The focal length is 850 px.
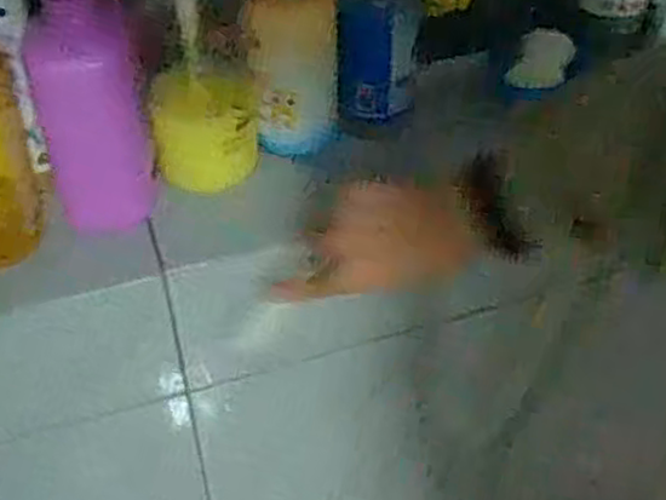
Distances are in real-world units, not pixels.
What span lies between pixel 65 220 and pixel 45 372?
121 millimetres

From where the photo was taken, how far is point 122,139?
64.7cm

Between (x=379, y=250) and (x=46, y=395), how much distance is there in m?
0.306

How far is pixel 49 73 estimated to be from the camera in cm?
61.0

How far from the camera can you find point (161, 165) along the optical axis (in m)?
0.668

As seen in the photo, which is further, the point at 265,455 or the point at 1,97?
the point at 265,455

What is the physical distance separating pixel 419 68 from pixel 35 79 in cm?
30.7

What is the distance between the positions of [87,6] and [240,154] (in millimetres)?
167

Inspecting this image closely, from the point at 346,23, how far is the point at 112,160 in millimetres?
214

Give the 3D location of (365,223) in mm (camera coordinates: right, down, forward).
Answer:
(21, -18, 580)

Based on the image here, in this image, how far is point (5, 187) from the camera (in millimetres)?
633

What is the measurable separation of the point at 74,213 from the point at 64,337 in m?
0.096

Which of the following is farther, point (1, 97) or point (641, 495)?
point (641, 495)

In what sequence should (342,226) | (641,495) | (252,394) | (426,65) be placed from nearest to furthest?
(342,226) → (426,65) → (252,394) → (641,495)

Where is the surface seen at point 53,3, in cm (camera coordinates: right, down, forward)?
(-19.9, -17.6, 58.3)

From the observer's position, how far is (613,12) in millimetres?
740

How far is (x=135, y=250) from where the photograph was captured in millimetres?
671

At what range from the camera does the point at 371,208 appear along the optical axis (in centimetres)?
58.7

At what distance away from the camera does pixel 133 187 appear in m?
0.664

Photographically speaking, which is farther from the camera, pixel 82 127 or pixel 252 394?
pixel 252 394

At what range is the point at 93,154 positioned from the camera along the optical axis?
647 millimetres

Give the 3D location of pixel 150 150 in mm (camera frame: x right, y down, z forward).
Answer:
(-144, -78, 657)

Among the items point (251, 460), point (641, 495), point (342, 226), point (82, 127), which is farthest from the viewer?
point (641, 495)
